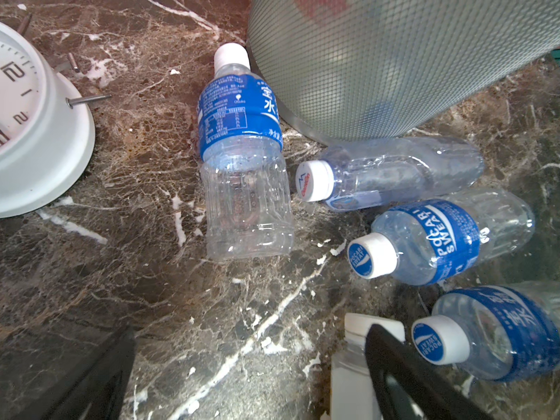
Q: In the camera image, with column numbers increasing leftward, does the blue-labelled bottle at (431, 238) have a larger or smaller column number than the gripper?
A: smaller
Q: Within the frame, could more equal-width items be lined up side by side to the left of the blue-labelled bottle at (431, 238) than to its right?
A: yes
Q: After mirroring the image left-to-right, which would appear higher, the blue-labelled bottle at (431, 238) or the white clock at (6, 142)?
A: the white clock
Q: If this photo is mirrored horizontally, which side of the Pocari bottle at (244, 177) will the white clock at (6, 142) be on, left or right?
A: right
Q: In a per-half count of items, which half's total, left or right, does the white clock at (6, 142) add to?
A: left
